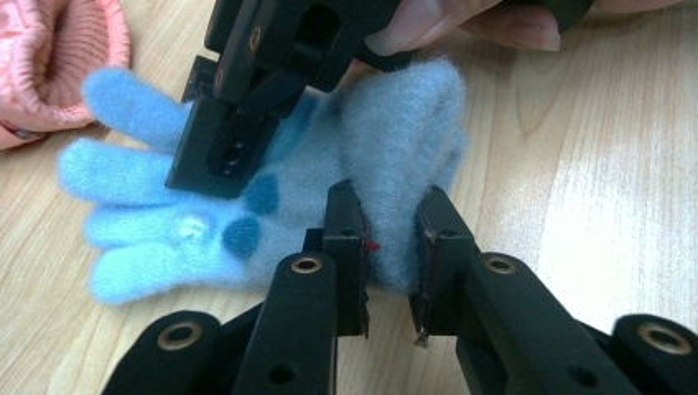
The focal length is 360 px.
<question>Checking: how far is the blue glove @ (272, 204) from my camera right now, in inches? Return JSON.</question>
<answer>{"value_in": 4.0}</answer>
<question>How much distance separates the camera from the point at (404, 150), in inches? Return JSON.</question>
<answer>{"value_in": 3.5}</answer>
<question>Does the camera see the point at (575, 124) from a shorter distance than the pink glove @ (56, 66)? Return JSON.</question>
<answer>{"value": true}</answer>
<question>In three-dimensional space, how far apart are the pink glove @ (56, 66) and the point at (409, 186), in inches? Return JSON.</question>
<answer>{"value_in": 6.7}</answer>
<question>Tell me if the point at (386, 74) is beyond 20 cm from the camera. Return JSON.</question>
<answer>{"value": false}</answer>
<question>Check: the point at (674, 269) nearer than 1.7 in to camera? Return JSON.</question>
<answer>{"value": false}</answer>
